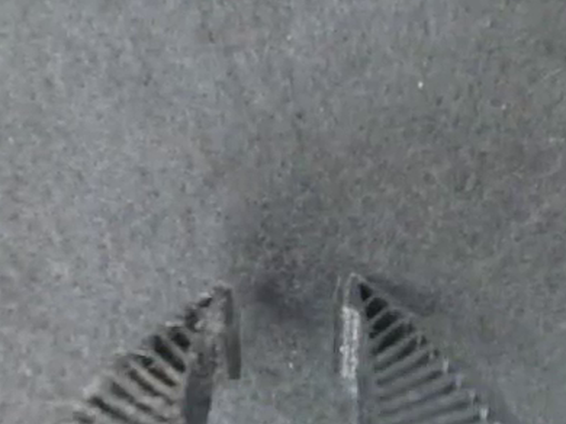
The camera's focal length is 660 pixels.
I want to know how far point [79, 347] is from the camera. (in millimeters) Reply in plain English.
The camera is 143 mm from point [79, 347].
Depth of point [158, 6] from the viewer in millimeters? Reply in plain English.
Looks like 129 mm.
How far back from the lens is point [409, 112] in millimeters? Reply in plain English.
Its depth is about 130 mm.
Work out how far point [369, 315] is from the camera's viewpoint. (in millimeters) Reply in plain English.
About 119 mm.
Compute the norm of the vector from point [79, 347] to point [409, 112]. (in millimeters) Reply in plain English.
About 86 mm.
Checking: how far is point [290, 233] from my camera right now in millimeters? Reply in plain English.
About 136 mm from the camera.
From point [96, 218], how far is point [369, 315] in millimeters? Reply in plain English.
I'd say 60 mm.
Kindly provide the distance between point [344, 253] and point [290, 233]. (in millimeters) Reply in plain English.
I'd say 12 mm.
